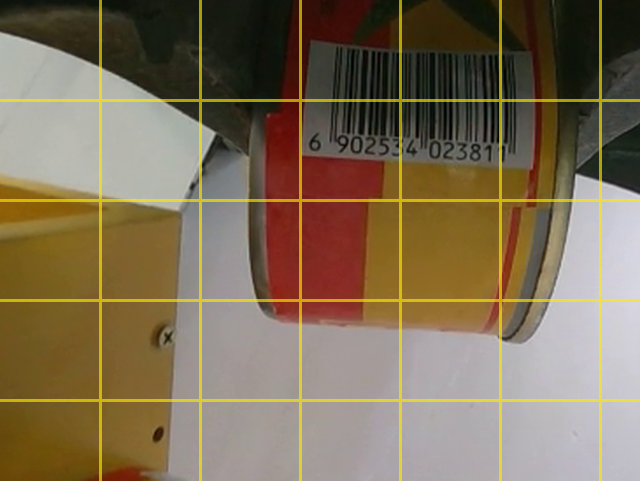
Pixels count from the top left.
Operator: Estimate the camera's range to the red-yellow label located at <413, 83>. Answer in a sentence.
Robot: From where the picture was taken, the red-yellow label located at <413, 83> is about 9.2cm away.
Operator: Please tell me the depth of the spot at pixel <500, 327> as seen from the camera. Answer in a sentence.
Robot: In this image, the depth of the spot at pixel <500, 327> is roughly 10.7cm.
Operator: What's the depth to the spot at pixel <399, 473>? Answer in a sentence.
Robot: Seen from the camera, the spot at pixel <399, 473> lies at a depth of 62.0cm.
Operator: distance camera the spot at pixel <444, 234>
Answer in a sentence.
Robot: The estimated depth of the spot at pixel <444, 234> from the camera is 9.4cm.
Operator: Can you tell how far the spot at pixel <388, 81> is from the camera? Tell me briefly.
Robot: The depth of the spot at pixel <388, 81> is 9.2cm.
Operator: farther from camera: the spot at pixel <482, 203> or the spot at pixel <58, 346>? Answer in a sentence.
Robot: Of the spot at pixel <482, 203> and the spot at pixel <58, 346>, the one sitting further away is the spot at pixel <58, 346>.
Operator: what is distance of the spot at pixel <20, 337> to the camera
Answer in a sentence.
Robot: The spot at pixel <20, 337> appears at a camera distance of 16.6cm.
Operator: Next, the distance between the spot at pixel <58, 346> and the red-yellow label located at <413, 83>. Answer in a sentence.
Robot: The vector from the spot at pixel <58, 346> to the red-yellow label located at <413, 83> has a length of 12.3cm.
